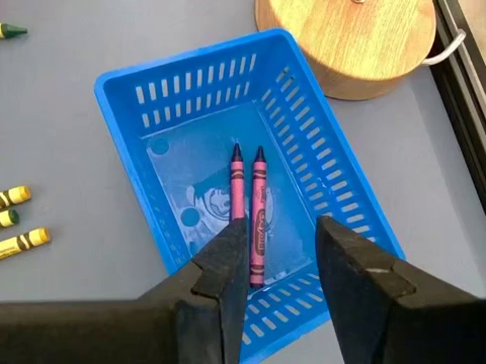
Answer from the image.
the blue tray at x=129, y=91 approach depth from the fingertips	0.082 metres.
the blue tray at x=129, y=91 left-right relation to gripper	Left.
